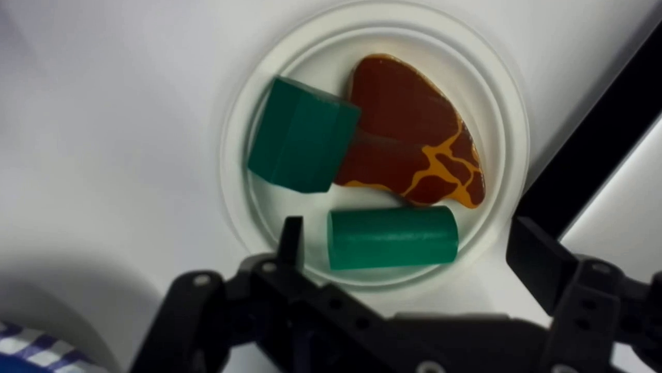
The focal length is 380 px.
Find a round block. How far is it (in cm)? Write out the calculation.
Pixel: (393, 238)
Endpoints: (327, 240), (458, 234)
Apparent size = √((458 − 327)² + (240 − 234)²) = 131 px
Physical size ≈ 6.6 cm
Depth = focal length × physical size ÷ apparent size = 380 × 6.6 ÷ 131 = 19.1 cm
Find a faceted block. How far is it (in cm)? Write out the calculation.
Pixel: (305, 137)
Endpoints: (258, 123), (345, 154)
Apparent size = √((345 − 258)² + (154 − 123)²) = 92 px
Physical size ≈ 4.0 cm
Depth = focal length × physical size ÷ apparent size = 380 × 4.0 ÷ 92 = 16.5 cm
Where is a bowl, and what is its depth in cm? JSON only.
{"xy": [36, 343], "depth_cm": 16.2}
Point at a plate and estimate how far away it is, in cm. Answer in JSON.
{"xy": [234, 140], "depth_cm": 17.9}
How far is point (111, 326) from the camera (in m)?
0.20
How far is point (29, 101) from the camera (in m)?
0.17
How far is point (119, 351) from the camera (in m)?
0.21
